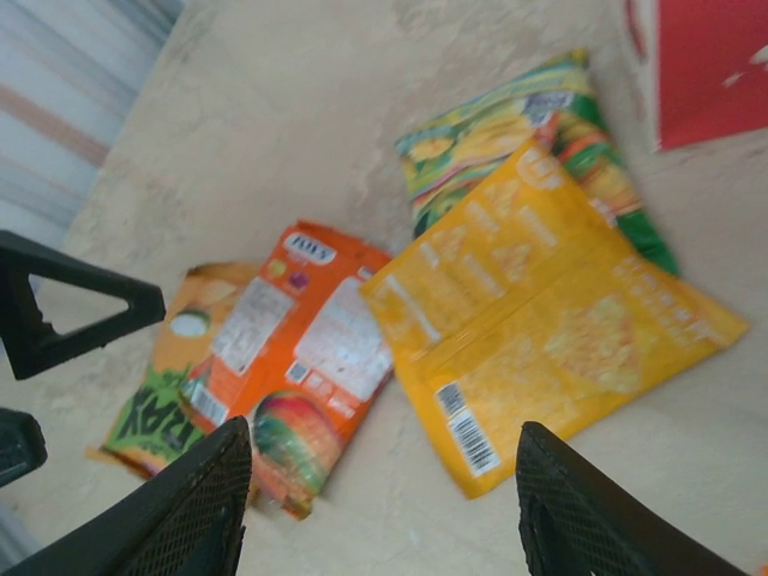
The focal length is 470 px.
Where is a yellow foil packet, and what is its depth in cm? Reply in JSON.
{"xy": [521, 312], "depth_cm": 23.9}
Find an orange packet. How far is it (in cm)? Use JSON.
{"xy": [297, 363], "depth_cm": 29.4}
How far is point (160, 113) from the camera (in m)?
0.63
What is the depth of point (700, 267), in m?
0.23
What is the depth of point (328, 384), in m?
0.28
